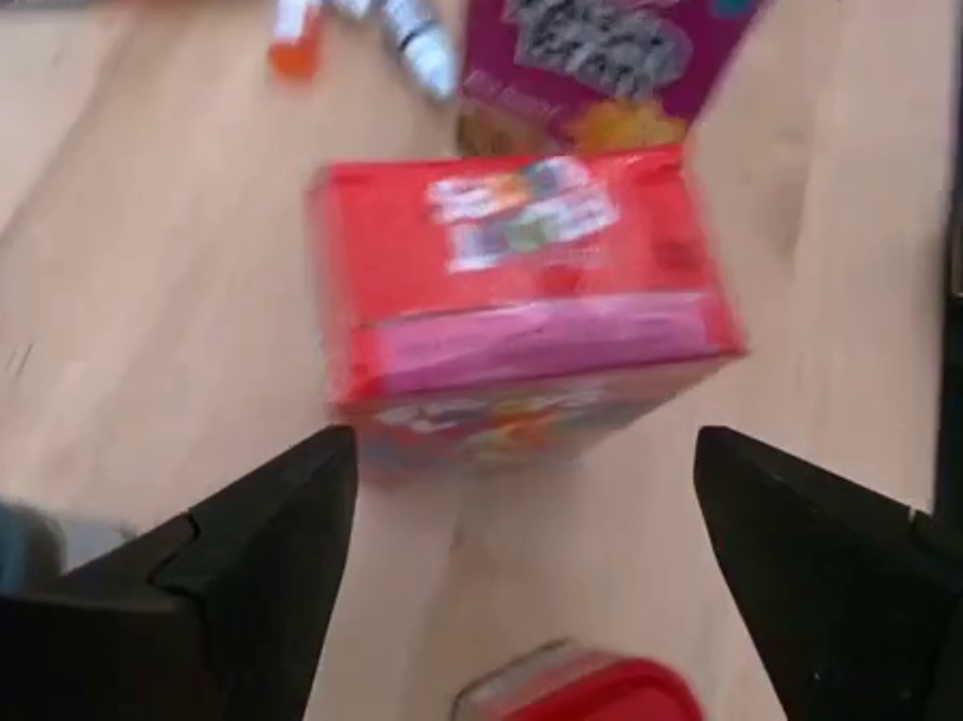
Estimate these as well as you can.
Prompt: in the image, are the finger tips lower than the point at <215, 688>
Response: No

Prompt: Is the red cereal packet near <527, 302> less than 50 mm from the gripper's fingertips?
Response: Yes

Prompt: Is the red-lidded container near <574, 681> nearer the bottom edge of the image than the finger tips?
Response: Yes

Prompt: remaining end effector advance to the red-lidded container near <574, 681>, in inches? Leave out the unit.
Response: 0.4

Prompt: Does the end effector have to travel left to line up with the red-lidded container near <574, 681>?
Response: No

